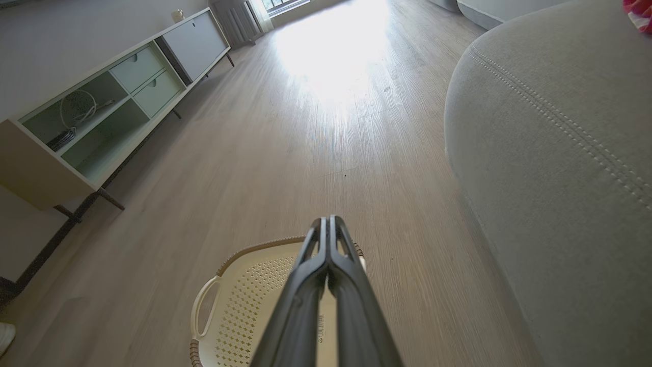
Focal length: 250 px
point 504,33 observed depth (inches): 14.0
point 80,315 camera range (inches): 30.4
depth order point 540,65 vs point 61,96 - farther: point 61,96
